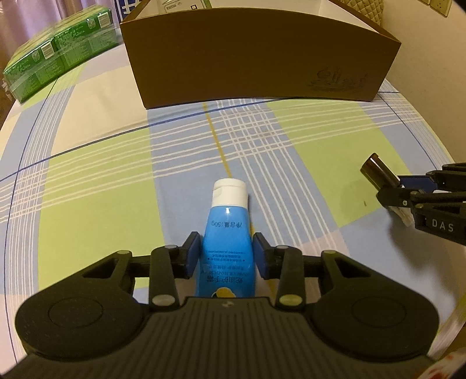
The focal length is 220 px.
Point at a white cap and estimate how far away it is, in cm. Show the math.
Pixel: (229, 194)
Opposite edges: (213, 192), (247, 194)
Size in pixels = √((247 − 213)² + (194 − 192)²) = 34 px
Physical size ≈ 2.6 cm
Depth = focal length × physical size / size in pixels = 220 × 2.6 / 34 = 16.8 cm
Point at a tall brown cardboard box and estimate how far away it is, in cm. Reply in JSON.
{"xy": [256, 55], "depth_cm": 20.4}
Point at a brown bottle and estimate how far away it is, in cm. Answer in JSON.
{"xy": [377, 172], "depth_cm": 18.5}
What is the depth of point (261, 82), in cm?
24.0
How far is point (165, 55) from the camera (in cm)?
19.0
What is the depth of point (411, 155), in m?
0.222
